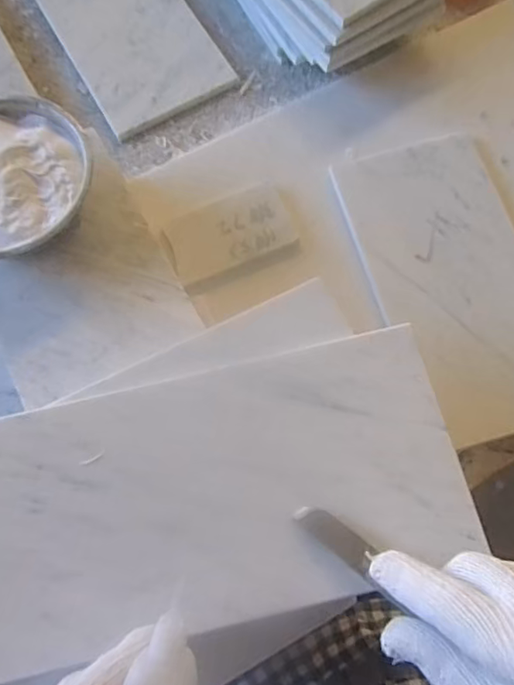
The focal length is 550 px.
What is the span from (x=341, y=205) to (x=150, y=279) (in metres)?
0.215

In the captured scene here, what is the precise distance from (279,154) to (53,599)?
1.497ft

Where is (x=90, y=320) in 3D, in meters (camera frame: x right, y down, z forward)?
(-0.134, -0.018, 0.448)

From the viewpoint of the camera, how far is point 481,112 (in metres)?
0.593

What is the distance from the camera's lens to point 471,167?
56.7cm

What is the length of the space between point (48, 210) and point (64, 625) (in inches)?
11.43

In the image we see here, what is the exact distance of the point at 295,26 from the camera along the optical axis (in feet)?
1.922

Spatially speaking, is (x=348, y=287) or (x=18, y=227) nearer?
(x=18, y=227)

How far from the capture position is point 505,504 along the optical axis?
1.249 m

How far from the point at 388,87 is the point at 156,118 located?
256mm

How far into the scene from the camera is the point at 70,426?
352 millimetres

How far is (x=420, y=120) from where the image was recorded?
0.588 metres

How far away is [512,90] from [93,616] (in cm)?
63.6

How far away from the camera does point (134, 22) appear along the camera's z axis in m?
0.643

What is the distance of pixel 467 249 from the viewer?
20.95 inches

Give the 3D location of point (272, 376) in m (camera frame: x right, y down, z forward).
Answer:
(0.010, 0.022, 0.349)

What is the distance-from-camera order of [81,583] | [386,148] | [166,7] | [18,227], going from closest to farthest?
[81,583], [18,227], [386,148], [166,7]

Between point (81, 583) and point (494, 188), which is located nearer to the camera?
point (81, 583)

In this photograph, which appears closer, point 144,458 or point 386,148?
point 144,458

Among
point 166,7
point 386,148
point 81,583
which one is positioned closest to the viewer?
point 81,583

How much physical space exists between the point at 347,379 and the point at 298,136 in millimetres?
339

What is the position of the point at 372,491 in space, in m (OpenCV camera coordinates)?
(0.070, 0.090, 0.333)

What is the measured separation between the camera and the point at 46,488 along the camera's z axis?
1.111ft
